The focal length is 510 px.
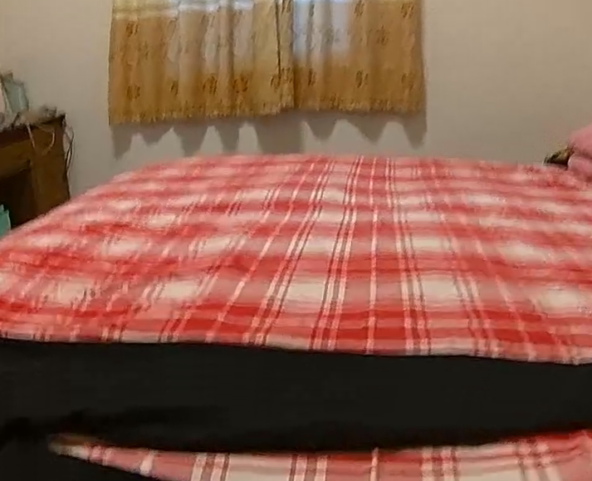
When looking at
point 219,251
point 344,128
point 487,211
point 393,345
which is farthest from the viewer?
point 344,128

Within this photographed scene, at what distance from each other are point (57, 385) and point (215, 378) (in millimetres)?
149

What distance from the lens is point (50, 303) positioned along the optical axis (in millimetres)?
630

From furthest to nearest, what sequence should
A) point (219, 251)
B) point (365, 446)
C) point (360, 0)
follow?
point (360, 0) → point (219, 251) → point (365, 446)

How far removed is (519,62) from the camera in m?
2.18

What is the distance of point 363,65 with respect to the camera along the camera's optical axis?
2.27 metres

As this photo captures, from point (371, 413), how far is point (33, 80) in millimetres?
2869

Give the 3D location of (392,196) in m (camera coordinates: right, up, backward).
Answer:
(0.204, 0.098, -1.089)

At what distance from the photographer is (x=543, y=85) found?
2.19 meters

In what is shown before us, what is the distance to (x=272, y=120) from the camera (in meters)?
2.47

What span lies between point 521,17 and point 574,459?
235.7cm

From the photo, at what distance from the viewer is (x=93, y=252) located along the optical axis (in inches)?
31.46

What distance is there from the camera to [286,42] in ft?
7.42

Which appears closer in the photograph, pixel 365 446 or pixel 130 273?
pixel 365 446

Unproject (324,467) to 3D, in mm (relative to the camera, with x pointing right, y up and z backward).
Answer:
(18, -156, -329)

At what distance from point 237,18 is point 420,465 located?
7.683 ft

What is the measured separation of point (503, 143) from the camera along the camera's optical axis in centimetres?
230.7

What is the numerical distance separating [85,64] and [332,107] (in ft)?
4.40

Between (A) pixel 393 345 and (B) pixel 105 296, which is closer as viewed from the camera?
(A) pixel 393 345

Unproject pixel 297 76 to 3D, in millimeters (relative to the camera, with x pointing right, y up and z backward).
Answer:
(-6, 776, -2327)

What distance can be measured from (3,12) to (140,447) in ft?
9.99

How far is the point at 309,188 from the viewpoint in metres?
1.13

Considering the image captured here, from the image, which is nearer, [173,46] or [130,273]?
[130,273]
